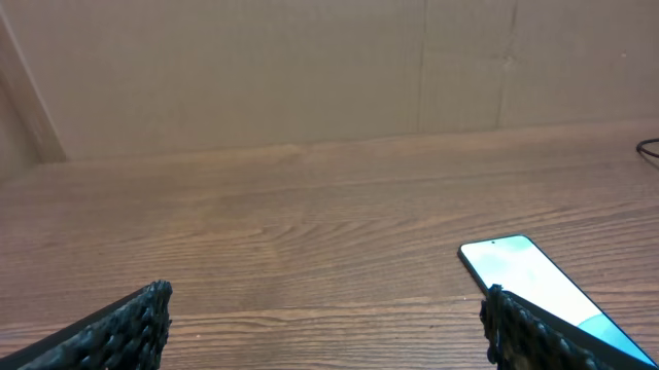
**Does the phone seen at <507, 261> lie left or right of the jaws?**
right

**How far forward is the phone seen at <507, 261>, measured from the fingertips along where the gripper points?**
18.6 cm

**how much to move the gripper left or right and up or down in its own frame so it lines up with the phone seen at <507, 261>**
17.1 cm right; 13.5 cm down

